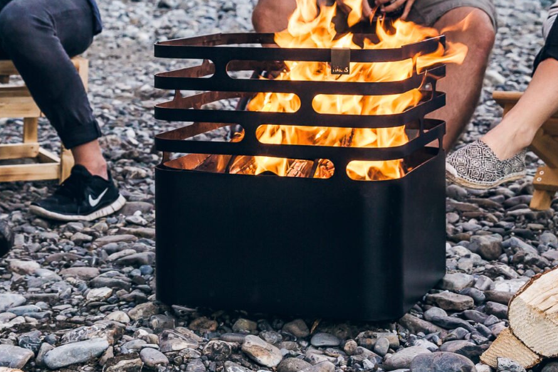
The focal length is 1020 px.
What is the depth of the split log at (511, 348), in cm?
289.8
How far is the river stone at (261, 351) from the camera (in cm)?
297.5
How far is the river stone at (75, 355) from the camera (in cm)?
300.2
